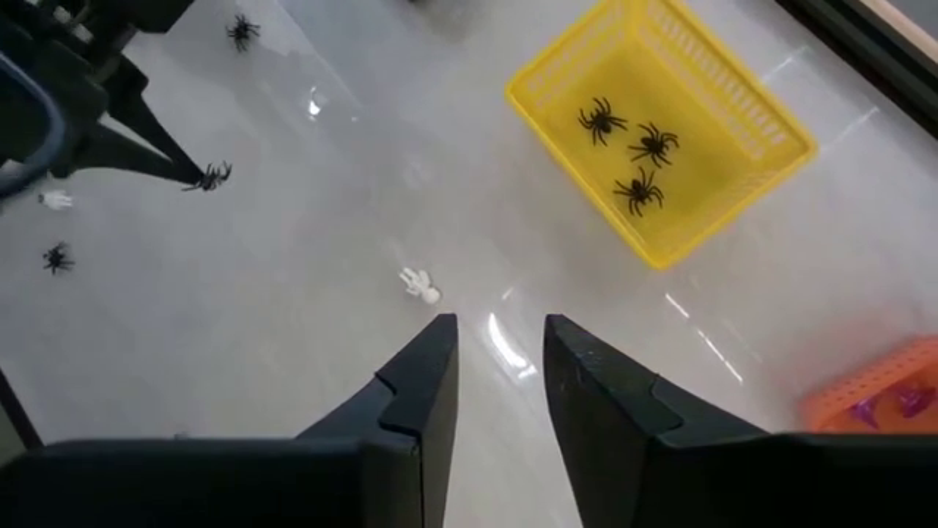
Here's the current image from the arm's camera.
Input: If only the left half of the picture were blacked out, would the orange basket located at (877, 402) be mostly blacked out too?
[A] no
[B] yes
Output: [A] no
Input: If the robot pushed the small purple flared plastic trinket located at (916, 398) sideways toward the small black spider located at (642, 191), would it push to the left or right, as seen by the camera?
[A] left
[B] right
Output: [A] left
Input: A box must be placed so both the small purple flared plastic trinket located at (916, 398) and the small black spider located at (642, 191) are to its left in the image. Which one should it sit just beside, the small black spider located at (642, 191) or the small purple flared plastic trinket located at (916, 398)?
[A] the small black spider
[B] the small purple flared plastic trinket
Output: [B] the small purple flared plastic trinket
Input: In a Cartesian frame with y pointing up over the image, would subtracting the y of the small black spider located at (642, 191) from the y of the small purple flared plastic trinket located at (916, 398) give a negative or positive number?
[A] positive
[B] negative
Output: [B] negative
